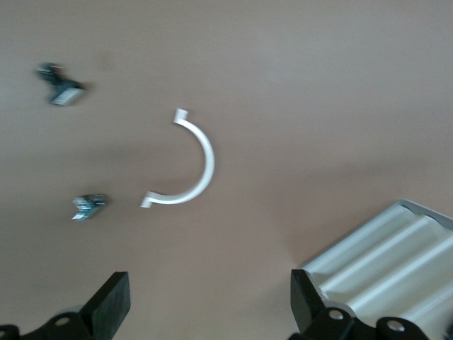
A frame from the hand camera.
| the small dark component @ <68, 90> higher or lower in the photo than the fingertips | Higher |
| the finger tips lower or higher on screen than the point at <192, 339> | Higher |
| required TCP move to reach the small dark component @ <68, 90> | Left 0.251 metres, up 0.172 metres, forward 0.293 metres |
